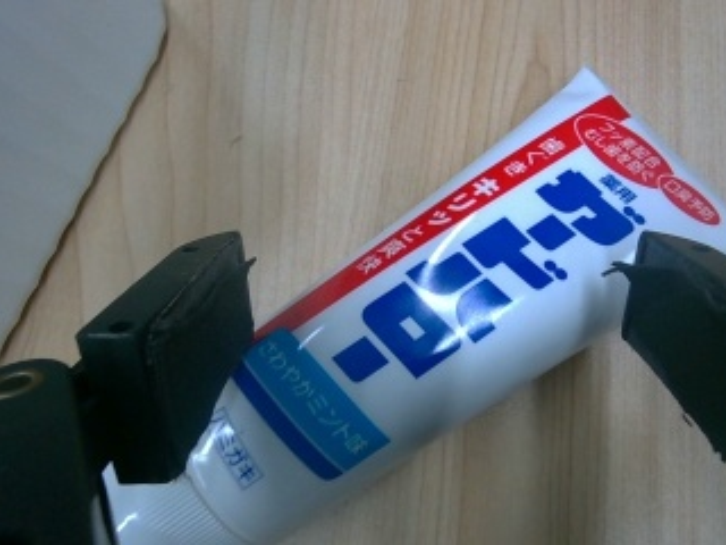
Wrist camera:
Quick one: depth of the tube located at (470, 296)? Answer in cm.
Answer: 10.0 cm.
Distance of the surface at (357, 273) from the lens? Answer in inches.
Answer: 4.1 in.
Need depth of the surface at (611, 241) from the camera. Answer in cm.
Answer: 10.5 cm.
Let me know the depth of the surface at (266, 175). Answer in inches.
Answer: 5.7 in.
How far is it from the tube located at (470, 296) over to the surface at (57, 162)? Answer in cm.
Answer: 11.2 cm.
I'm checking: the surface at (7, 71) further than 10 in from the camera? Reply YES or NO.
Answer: NO.
